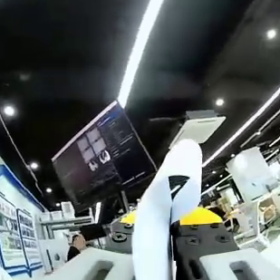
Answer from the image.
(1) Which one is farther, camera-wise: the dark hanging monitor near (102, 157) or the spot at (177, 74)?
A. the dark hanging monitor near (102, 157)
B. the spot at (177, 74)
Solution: B
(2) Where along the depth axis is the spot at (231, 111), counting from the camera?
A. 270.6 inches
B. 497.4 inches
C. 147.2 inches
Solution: C
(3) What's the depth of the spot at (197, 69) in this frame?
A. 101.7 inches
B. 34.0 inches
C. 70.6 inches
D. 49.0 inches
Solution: A
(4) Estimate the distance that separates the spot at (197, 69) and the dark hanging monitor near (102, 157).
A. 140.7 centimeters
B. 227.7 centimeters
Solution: B
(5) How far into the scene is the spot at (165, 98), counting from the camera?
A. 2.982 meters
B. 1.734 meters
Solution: A
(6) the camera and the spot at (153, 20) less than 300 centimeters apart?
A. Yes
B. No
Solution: A
